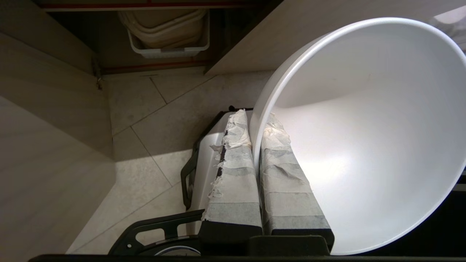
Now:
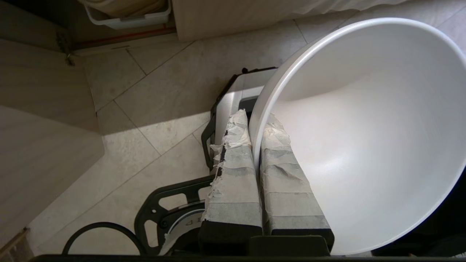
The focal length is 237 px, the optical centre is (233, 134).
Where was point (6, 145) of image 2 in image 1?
[51, 169]
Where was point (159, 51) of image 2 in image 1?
[181, 82]
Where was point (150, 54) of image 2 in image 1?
[172, 84]
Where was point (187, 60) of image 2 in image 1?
[207, 92]
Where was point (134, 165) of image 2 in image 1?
[143, 195]
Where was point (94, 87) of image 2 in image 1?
[112, 112]
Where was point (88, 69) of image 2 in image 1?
[109, 94]
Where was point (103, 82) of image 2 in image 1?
[122, 108]
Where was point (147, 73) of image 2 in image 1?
[167, 102]
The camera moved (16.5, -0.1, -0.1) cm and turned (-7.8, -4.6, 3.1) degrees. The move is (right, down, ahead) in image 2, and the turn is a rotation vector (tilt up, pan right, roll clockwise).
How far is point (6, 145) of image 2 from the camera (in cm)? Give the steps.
Same point in image 1: (51, 169)
Lens distortion: small
Without the rotation = (51, 169) rotated by (7.8, 4.6, -3.1) degrees = (83, 144)
Shift in x = 83 - 6 = 77 px
Pixels from centre = 83 - 233 = -150 px
Depth = (focal length * move right - pixels from centre * move ahead) / shift = (237 * 16.5 - (-150) * (-0.1)) / 77 = (3910.5 - 15) / 77 = 3895.5 / 77 = 50.6 cm
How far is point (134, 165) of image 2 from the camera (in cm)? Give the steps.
Same point in image 1: (143, 195)
Lens distortion: small
Without the rotation = (143, 195) rotated by (7.8, 4.6, -3.1) degrees = (169, 164)
Shift in x = 169 - 134 = 35 px
Pixels from centre = 169 - 233 = -64 px
Depth = (focal length * move right - pixels from centre * move ahead) / shift = (237 * 16.5 - (-64) * (-0.1)) / 35 = (3910.5 - 6.4) / 35 = 3904.1 / 35 = 111.5 cm
